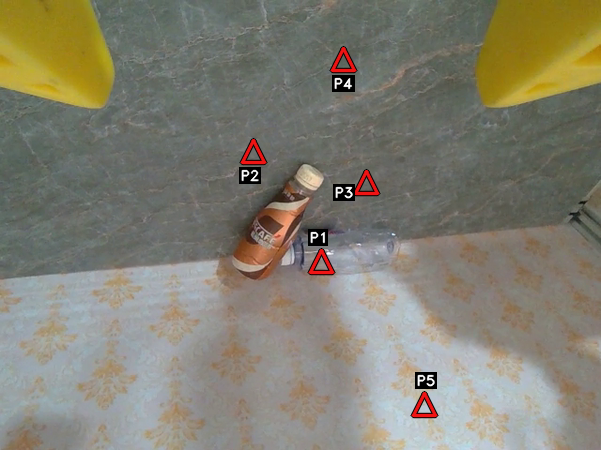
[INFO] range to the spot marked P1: 20.7 inches
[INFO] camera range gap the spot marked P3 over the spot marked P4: 5.1 inches
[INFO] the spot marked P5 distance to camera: 17.4 inches
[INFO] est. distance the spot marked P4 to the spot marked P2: 5.5 inches
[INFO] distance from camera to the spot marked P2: 16.7 inches
